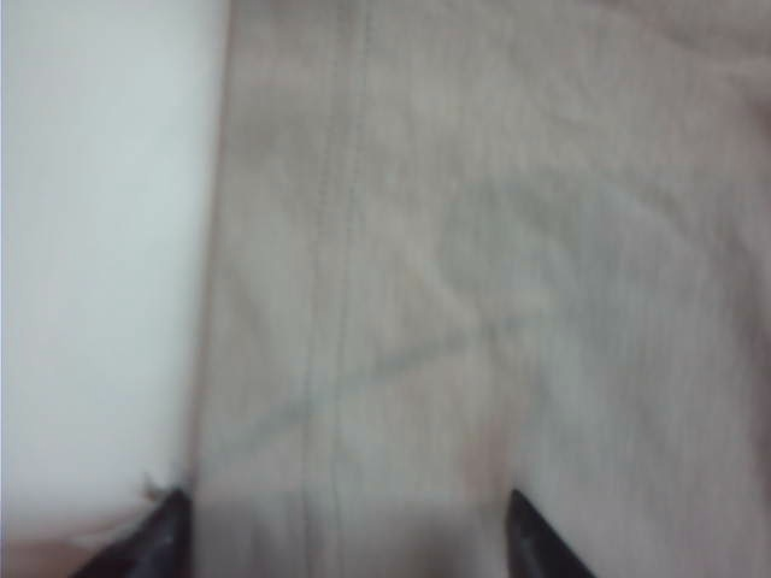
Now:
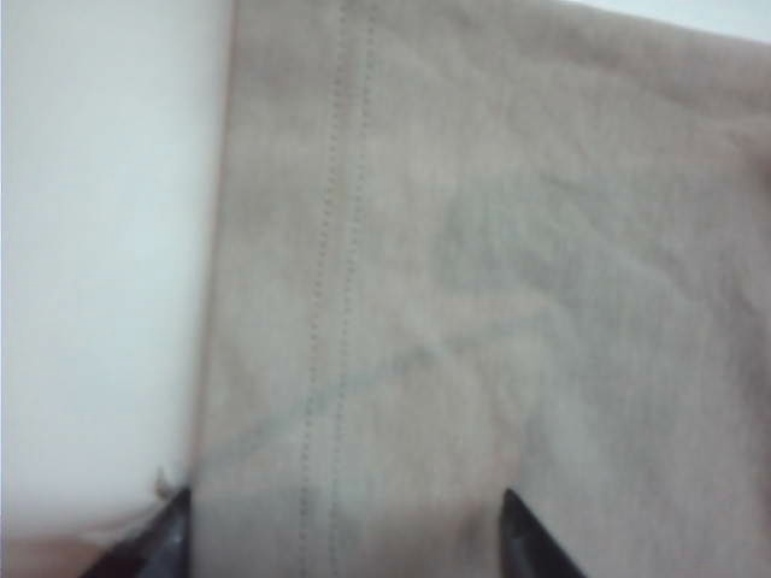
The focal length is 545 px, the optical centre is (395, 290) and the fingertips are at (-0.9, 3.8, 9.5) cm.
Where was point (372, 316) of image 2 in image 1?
[374, 251]
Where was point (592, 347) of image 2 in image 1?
[590, 291]
